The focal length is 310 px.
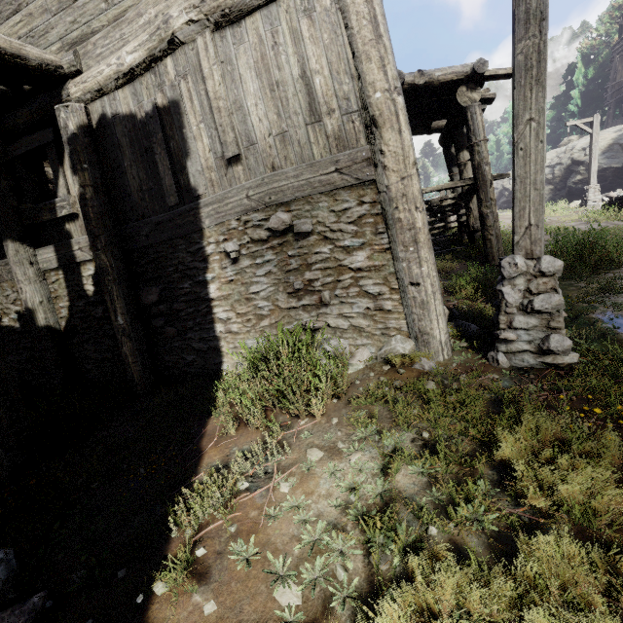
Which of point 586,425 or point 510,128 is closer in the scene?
point 586,425

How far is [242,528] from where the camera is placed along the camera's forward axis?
7.63 feet

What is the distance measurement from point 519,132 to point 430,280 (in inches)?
71.3

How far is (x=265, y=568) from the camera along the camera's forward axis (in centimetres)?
202

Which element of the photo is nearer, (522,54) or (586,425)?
(586,425)

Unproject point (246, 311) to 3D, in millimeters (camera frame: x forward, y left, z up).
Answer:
(4973, 1033, -8)

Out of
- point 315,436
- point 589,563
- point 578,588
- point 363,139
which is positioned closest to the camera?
point 578,588

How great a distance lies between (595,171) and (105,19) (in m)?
22.7

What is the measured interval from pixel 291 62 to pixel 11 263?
6.12 metres

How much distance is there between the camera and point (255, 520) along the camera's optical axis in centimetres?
237

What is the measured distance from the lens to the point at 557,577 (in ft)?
5.26

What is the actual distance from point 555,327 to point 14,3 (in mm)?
9387

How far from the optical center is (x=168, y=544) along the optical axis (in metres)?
2.35

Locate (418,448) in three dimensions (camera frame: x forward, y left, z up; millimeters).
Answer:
(2738, -937, -1202)

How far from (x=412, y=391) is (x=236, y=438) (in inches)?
78.3

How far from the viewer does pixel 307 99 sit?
13.2 ft

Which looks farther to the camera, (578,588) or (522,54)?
(522,54)

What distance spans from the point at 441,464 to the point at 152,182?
5.50 m

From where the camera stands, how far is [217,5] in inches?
160

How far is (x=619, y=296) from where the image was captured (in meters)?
4.86

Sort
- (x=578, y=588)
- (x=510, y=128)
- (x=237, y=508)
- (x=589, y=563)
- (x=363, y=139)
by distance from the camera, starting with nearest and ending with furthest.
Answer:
(x=578, y=588) < (x=589, y=563) < (x=237, y=508) < (x=363, y=139) < (x=510, y=128)

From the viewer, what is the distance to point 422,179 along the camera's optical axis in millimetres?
68312

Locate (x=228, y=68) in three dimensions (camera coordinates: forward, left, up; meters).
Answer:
(4.29, 1.15, 3.34)
